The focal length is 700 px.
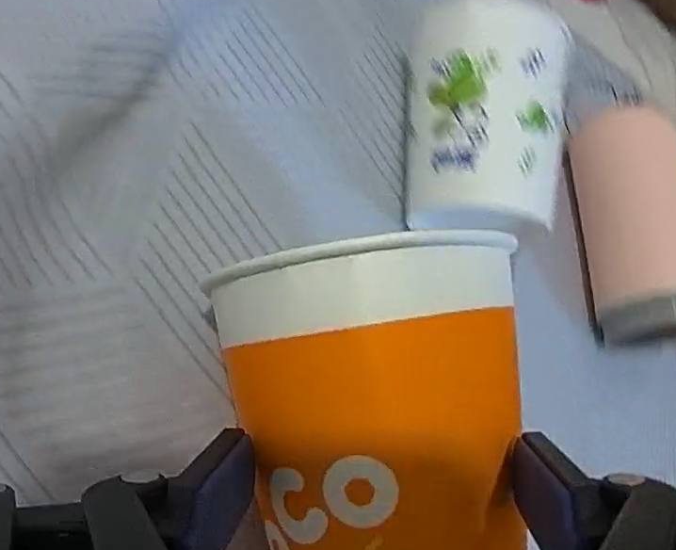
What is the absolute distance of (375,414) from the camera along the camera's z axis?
132 mm

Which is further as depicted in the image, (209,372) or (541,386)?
(541,386)

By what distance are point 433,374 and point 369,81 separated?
17.0cm

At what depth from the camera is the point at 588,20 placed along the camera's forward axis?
46.3 centimetres

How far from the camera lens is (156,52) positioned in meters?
0.214

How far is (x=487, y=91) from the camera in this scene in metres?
0.234

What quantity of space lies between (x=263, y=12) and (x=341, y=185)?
0.072m

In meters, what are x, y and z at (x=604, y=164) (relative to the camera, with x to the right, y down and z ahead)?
(0.128, -0.054, 0.319)

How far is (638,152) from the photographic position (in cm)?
31.1

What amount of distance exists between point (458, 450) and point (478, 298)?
0.101ft

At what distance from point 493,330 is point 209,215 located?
0.106 metres

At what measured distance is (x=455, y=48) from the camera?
24.1 centimetres

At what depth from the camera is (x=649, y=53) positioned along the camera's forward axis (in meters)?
0.516

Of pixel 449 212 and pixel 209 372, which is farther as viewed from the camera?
pixel 449 212

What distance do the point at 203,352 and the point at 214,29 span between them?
11.2cm

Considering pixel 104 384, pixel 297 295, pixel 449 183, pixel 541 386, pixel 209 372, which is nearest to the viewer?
pixel 297 295

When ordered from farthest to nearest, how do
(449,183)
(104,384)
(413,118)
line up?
(413,118) → (449,183) → (104,384)

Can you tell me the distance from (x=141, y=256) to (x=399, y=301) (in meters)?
0.094

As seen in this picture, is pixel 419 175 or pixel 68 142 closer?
pixel 68 142

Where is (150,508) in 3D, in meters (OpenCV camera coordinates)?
(-0.030, 0.036, 0.103)

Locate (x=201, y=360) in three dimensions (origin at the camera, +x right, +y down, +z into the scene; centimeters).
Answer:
(-3.9, 2.4, 19.9)

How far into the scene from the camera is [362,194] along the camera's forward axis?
0.839ft

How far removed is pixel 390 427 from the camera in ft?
0.434
